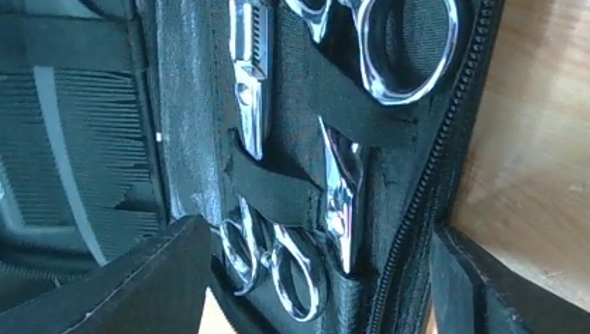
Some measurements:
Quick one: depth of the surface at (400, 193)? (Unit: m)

0.146 m

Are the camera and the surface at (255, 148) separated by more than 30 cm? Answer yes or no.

no

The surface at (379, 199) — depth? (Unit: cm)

15.3 cm

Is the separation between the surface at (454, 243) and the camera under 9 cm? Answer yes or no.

no

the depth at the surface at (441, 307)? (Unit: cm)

12.9 cm

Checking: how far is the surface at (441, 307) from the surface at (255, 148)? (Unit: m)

0.079 m

